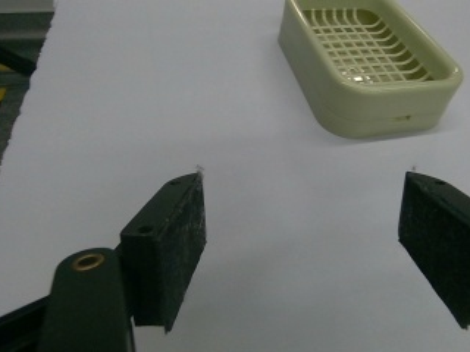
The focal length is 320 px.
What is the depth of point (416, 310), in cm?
13.2
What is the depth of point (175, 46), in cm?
22.8
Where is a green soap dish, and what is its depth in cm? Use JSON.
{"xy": [384, 91], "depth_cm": 16.9}
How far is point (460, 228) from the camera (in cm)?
7.4
